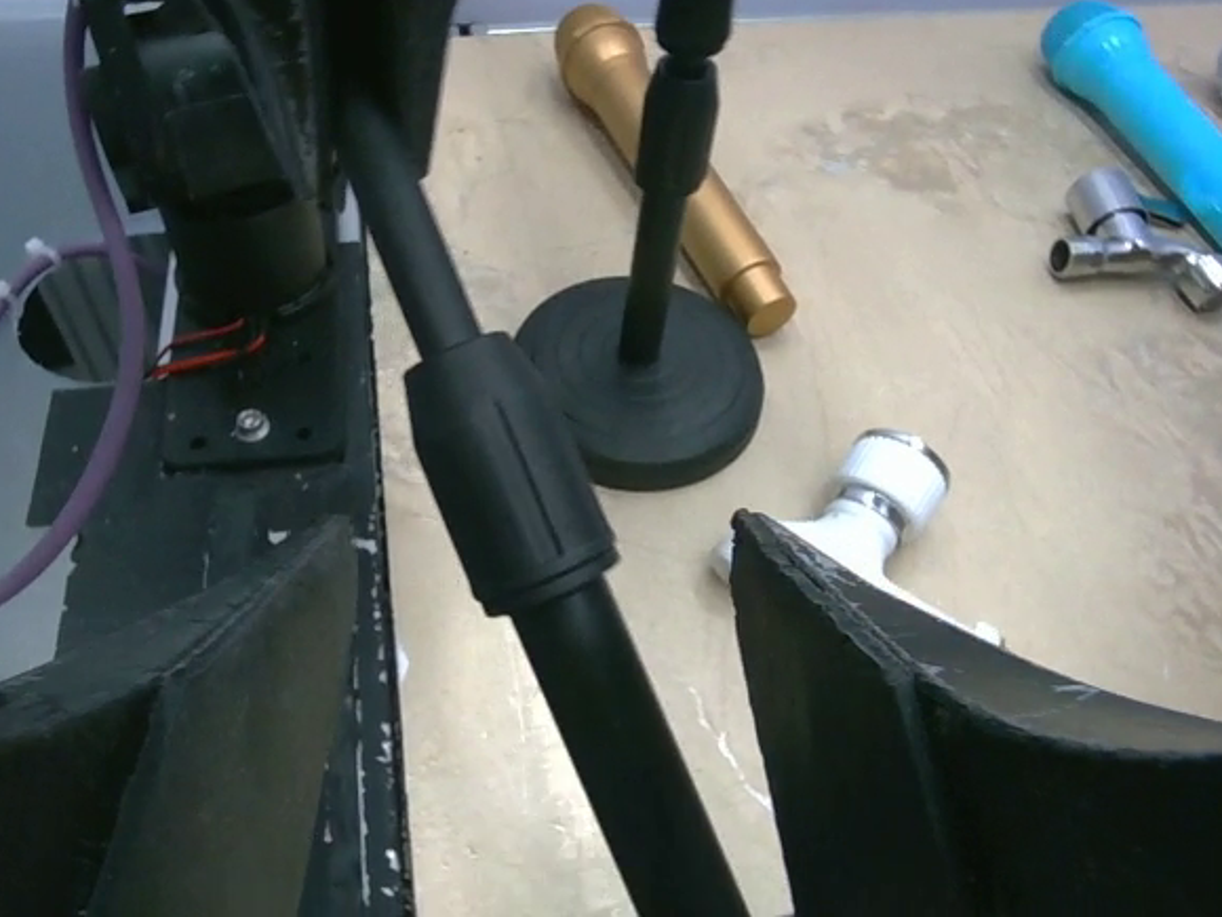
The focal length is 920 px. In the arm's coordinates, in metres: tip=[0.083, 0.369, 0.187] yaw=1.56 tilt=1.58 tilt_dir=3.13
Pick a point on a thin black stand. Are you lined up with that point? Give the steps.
Thin black stand: pixel (641, 353)
Going straight down, the gripper lands at: (532, 585)
Error right in the picture ~ 0.046 m
Error up in the picture ~ 0.197 m
Picture right, in the arm's axes = (cos(yaw), sin(yaw)) = (cos(1.56), sin(1.56)) = (0.011, 1.000)
Picture up, in the arm's axes = (-sin(yaw), cos(yaw)) = (-1.000, 0.011)
Move = error right * picture right + error up * picture up = 0.046 * (0.011, 1.000) + 0.197 * (-1.000, 0.011) = (-0.196, 0.048) m
Goal = tip + move = (0.083, 0.369) + (-0.196, 0.048) = (-0.113, 0.417) m
Length of the move = sqrt((-0.196)**2 + 0.048**2) = 0.202 m
Lined up (within 0.02 m)? 0.202 >= 0.02, so no
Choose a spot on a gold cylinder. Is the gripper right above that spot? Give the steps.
Gold cylinder: pixel (603, 68)
Going straight down, the gripper lands at: (532, 585)
Error right in the picture ~ 0.038 m
Error up in the picture ~ 0.390 m
Picture right, in the arm's axes = (cos(yaw), sin(yaw)) = (cos(1.56), sin(1.56)) = (0.011, 1.000)
Picture up, in the arm's axes = (-sin(yaw), cos(yaw)) = (-1.000, 0.011)
Move = error right * picture right + error up * picture up = 0.038 * (0.011, 1.000) + 0.390 * (-1.000, 0.011) = (-0.390, 0.042) m
Goal = tip + move = (0.083, 0.369) + (-0.390, 0.042) = (-0.307, 0.411) m
Length of the move = sqrt((-0.390)**2 + 0.042**2) = 0.392 m
Lined up (within 0.02 m)? 0.392 >= 0.02, so no
